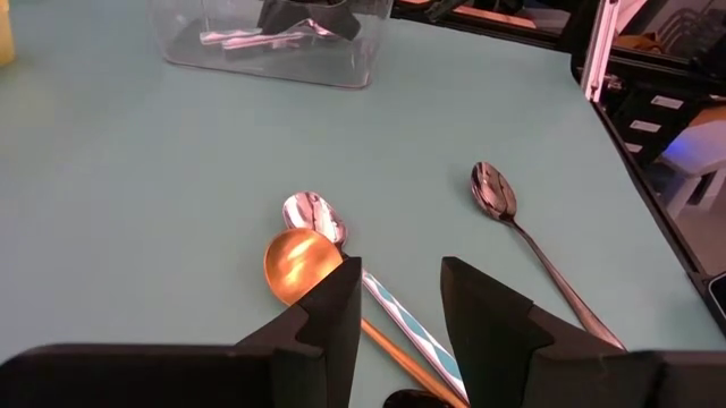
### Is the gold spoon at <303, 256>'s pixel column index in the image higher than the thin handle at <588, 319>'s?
No.

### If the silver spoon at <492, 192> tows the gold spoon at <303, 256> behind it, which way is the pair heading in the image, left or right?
Right.

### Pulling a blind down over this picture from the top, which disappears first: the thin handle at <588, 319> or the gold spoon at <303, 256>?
The gold spoon.

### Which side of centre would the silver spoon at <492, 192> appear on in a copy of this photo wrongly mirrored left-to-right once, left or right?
Left.

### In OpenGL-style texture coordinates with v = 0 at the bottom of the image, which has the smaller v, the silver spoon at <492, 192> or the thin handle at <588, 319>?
The thin handle.

